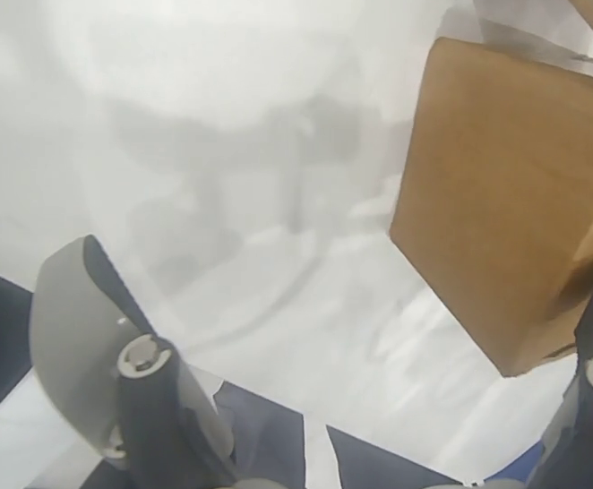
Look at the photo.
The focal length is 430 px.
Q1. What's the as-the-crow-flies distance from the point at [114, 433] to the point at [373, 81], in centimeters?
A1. 12.0

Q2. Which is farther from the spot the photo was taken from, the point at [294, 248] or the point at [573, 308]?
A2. point at [294, 248]

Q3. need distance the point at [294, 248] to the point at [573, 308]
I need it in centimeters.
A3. 10.2

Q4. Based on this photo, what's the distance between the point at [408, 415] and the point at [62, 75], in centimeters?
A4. 26.9

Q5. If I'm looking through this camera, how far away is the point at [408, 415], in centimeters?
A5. 28.7

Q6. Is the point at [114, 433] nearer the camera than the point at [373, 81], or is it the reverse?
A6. point at [114, 433]

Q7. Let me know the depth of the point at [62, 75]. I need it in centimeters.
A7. 11.8

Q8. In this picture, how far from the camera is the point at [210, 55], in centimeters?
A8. 12.4

